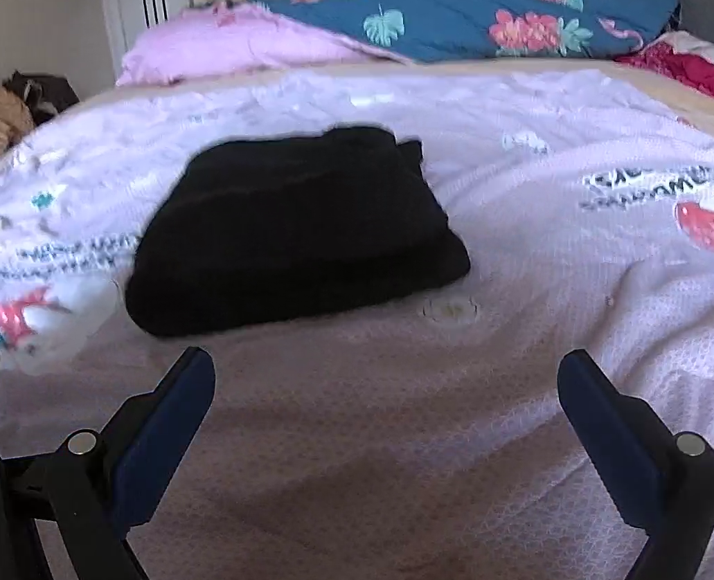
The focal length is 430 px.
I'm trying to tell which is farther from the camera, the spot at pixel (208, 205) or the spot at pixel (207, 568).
spot at pixel (208, 205)
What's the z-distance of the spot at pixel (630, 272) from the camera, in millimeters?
226
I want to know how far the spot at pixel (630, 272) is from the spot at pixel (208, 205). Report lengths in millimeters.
267
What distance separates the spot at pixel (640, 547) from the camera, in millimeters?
109
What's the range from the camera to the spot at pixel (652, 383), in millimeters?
153
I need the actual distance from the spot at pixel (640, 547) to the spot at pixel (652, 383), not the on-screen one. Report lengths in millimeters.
76
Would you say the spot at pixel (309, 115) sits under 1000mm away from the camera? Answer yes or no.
Yes
